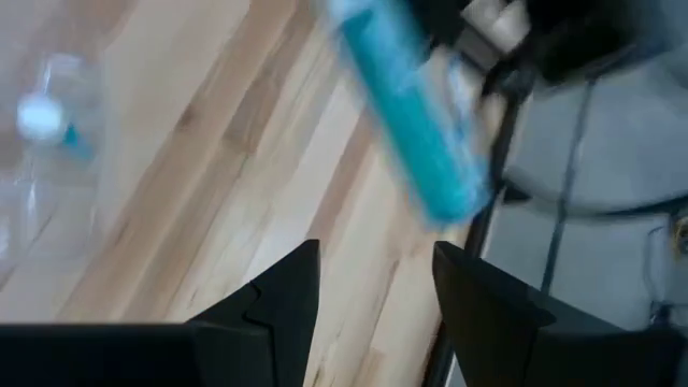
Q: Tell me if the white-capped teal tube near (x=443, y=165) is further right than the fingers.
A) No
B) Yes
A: B)
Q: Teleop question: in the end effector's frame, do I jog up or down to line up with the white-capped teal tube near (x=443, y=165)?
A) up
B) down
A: A)
